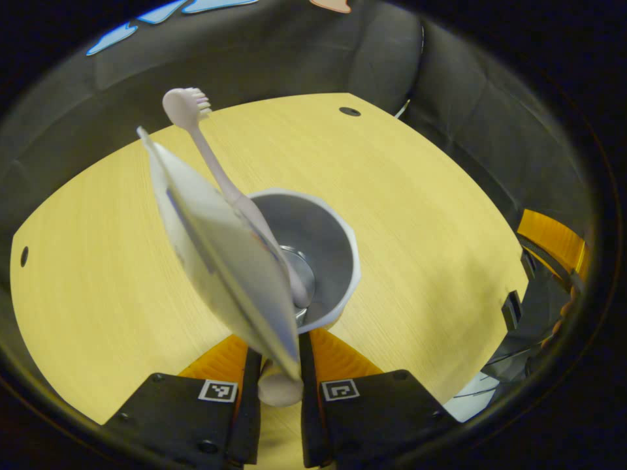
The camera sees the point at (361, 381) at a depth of six centimetres.
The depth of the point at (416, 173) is thirty-six centimetres.
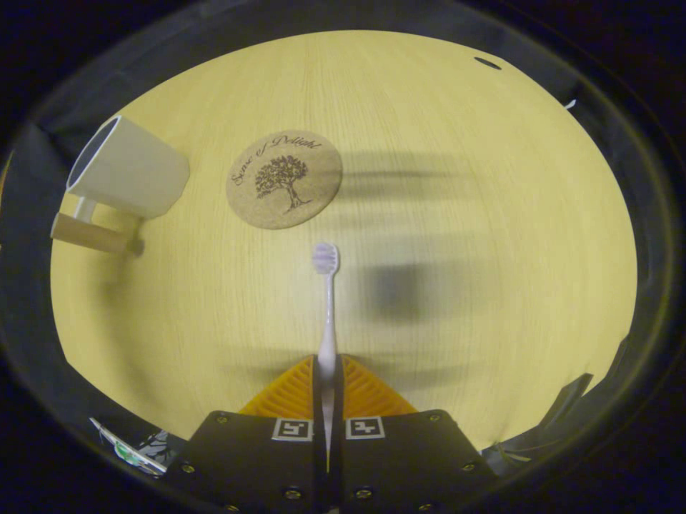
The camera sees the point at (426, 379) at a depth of twelve centimetres.
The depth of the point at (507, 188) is fourteen centimetres.
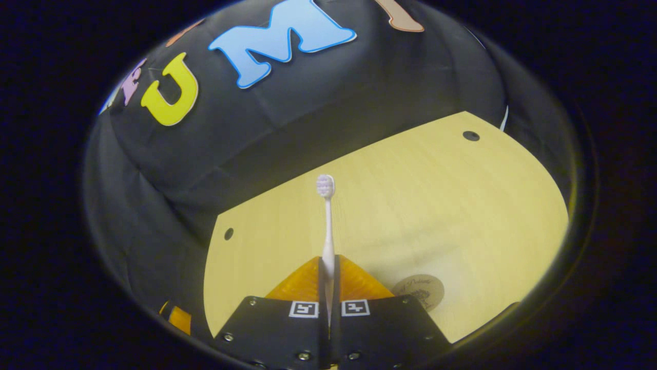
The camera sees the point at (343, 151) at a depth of fifty-one centimetres.
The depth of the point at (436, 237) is twenty-two centimetres.
